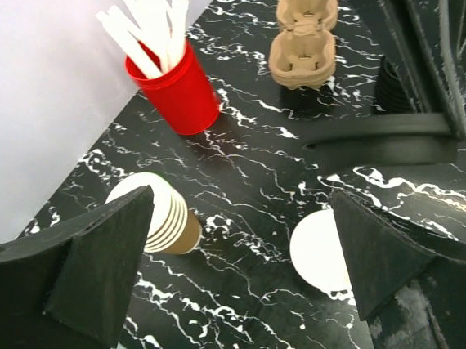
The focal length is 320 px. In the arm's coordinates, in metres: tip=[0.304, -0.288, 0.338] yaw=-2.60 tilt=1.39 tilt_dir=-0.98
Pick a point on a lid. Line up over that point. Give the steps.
Lid: pixel (319, 251)
Spot straight below the gripper: (304, 289)
Offset right in the picture ≈ 0.027 m
Offset up in the picture ≈ 0.027 m
Picture right, in the arm's axes = (cos(yaw), sin(yaw)) = (cos(-2.60), sin(-2.60)) = (-0.857, -0.516)
Picture up, in the arm's axes = (-sin(yaw), cos(yaw)) = (0.516, -0.857)
Move = offset right × picture right + offset up × picture up = 0.027 × (-0.857, -0.516) + 0.027 × (0.516, -0.857) = (-0.009, -0.037) m
Goal = tip + move = (0.304, -0.288) + (-0.009, -0.037) = (0.295, -0.325) m
Length of the move = √((-0.009)² + (-0.037)²) = 0.038 m
Lined up already (within 0.02 m)? 0.038 ≥ 0.02, so no
